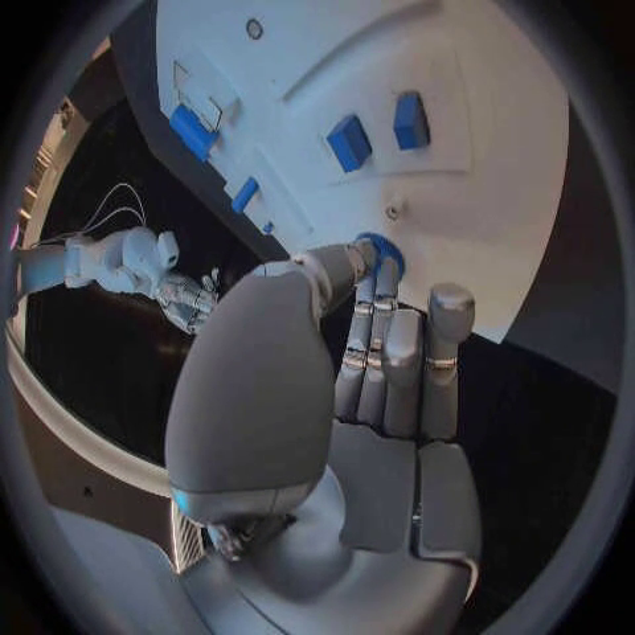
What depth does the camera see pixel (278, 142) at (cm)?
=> Estimated at 12.2 cm.
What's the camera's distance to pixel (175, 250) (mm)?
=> 262 mm or so.
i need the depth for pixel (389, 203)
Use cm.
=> Looks like 10.4 cm.
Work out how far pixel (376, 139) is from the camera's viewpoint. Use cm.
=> It's 7.6 cm away.
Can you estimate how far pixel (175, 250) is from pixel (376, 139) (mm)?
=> Around 357 mm, point to point.
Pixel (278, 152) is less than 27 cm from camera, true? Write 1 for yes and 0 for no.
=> 1
